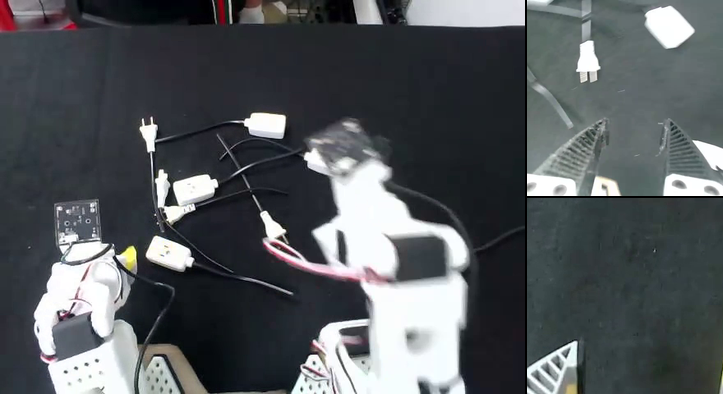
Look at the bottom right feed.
Prompt: what is distance of the spot at pixel (621, 200) to the camera
In cm, please. Reply in plain English.
Response: The distance from the camera to the spot at pixel (621, 200) is 17.2 centimeters.

Prompt: Need depth of the spot at pixel (692, 286) from the camera. In cm, please. Reply in plain English.
Response: By my estimate, the spot at pixel (692, 286) is 16.1 centimeters from the camera.

Prompt: Range to the spot at pixel (644, 391)? In cm, please. Reply in plain English.
Response: Along the camera's viewing axis, the spot at pixel (644, 391) is 15.4 centimeters out.

Prompt: Does the spot at pixel (576, 231) sit beyond the 31 centimeters mark from the camera?
Response: no

Prompt: Check which of the spot at pixel (544, 387) and the spot at pixel (696, 335) is farther from the camera. Reply in plain English.
Response: Measured from the camera, the farther of the spot at pixel (544, 387) and the spot at pixel (696, 335) is the spot at pixel (696, 335).

Prompt: How much distance lies between the spot at pixel (621, 200) and the spot at pixel (696, 335), point to point? In cm, please. Reply in plain English.
Response: The distance separating the spot at pixel (621, 200) and the spot at pixel (696, 335) is roughly 6.7 centimeters.

Prompt: Quick check: how far is the spot at pixel (608, 280) from the spot at pixel (692, 286)? In cm, please. Reply in plain English.
Response: Going straight from the spot at pixel (608, 280) to the spot at pixel (692, 286) covers 3.5 centimeters.

Prompt: Please tell me the depth of the spot at pixel (608, 280) as seen from the camera. In cm, please. Reply in plain English.
Response: The spot at pixel (608, 280) sits 16.4 centimeters from the camera.

